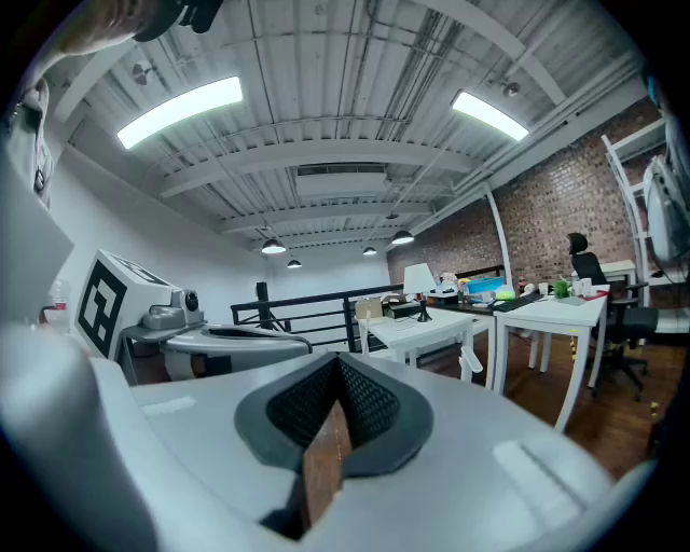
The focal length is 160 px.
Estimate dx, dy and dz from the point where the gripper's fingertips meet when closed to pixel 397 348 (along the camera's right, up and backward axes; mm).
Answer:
(295, -347, -654)

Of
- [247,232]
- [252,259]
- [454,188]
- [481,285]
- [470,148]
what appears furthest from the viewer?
[252,259]

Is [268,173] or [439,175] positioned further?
[439,175]

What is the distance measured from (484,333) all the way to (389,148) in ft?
10.045

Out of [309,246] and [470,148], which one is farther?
[309,246]

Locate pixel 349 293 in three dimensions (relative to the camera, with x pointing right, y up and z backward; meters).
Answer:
(0.107, -0.282, -1.966)

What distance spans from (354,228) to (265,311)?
389.8cm

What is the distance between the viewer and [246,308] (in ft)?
6.027

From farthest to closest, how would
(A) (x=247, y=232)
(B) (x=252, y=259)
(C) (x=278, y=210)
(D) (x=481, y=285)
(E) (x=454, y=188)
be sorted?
(B) (x=252, y=259) > (A) (x=247, y=232) > (C) (x=278, y=210) > (E) (x=454, y=188) > (D) (x=481, y=285)

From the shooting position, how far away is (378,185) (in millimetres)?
2577

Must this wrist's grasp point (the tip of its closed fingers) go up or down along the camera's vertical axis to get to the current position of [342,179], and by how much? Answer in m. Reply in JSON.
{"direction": "up", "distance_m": 1.470}

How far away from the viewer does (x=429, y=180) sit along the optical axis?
280.6 cm

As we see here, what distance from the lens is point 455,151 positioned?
2.044m

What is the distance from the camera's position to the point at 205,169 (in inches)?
64.34

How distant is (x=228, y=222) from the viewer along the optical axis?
3.436 meters

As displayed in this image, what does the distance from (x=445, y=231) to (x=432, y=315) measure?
3.600 m

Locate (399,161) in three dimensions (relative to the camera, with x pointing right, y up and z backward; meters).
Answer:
(0.849, 1.596, -2.031)

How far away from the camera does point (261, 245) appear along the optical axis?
205.18 inches

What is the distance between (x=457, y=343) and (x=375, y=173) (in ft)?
9.200

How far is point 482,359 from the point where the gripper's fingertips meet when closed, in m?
2.197

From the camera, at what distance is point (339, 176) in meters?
2.244

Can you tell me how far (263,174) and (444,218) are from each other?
13.730 ft

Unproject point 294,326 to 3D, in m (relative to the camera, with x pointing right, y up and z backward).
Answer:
(-1.936, -2.326, -6.476)

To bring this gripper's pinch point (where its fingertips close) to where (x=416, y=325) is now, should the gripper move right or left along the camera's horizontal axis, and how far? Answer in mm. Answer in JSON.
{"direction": "right", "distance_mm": 479}

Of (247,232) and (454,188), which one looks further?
(247,232)

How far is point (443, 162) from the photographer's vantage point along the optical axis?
6.680ft

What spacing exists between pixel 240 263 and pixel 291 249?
1949 millimetres
